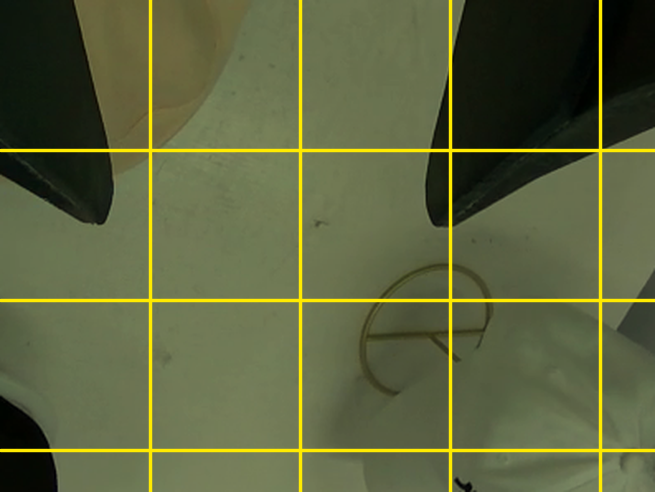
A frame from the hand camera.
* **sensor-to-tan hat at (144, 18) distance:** 8.3 inches
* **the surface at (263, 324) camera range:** 22.1 inches
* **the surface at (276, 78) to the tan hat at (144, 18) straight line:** 11.1 inches
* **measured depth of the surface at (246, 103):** 19.1 inches
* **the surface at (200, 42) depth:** 9.4 inches
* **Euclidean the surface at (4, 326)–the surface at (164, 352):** 5.0 inches
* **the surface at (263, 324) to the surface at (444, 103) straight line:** 17.2 inches
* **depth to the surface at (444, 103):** 5.6 inches
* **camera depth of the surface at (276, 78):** 19.2 inches
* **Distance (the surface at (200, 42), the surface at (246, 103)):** 9.9 inches
